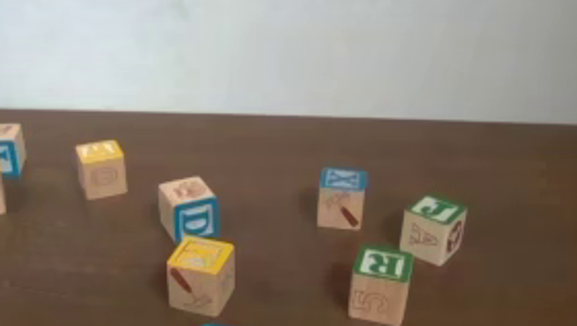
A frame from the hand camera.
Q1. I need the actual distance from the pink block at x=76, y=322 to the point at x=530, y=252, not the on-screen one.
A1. I don't see any pink block in this image.

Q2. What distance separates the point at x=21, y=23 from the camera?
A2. Roughly 24.1 inches.

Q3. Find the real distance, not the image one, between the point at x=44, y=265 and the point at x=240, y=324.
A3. Approximately 5.5 inches.

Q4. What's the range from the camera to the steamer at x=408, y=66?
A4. This photo doesn't show any steamer.

